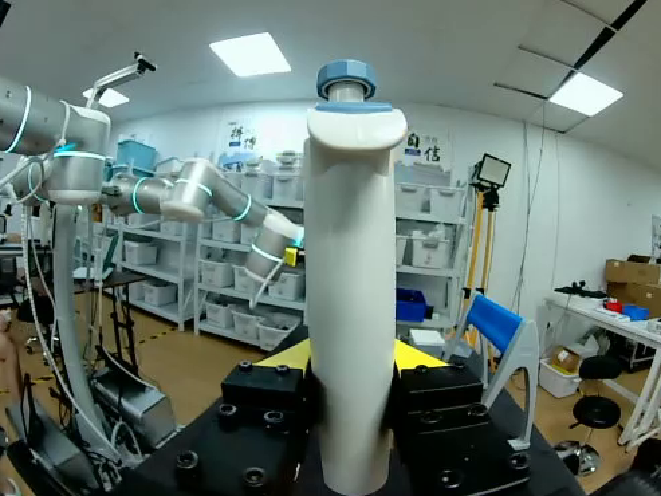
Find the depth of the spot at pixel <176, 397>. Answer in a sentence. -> I'd estimate 1.46 metres.
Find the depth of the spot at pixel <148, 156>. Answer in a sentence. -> I'd estimate 3.12 metres.
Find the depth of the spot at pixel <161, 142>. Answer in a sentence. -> I'd estimate 3.24 metres.
